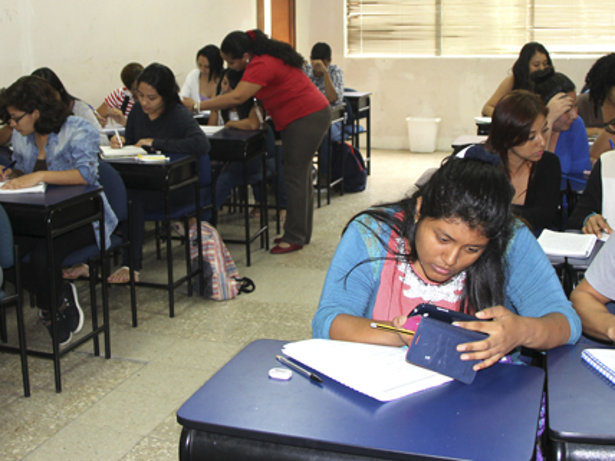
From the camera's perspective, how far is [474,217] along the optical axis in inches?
62.1

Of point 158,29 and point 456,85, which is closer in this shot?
point 158,29

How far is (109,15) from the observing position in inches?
235

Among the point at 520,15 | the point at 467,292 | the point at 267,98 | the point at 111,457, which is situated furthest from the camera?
the point at 520,15

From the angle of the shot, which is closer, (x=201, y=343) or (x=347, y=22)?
(x=201, y=343)

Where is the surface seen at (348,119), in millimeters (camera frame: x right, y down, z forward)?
(395, -1065, 7322)

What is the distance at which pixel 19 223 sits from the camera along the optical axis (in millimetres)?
3056

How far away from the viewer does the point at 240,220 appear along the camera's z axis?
19.7ft

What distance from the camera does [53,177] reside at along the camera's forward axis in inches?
132

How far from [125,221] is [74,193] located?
0.58 meters

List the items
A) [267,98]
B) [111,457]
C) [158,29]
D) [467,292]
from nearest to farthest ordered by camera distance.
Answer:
[467,292], [111,457], [267,98], [158,29]

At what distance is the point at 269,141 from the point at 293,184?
14.5 inches

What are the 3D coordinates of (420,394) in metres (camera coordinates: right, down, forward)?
(0.21, 0.30, 1.39)

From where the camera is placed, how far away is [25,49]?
16.5ft

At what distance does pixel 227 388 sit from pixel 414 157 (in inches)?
316

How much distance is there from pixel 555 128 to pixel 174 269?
7.79 feet

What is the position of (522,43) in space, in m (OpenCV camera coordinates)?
(2.60, -2.26, 9.15)

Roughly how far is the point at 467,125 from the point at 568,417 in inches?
332

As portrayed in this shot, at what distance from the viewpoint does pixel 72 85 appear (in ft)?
18.3

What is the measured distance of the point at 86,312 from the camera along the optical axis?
4012 mm

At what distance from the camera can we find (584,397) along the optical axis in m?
1.39

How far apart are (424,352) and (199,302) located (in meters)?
2.88

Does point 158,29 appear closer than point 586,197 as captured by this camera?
No
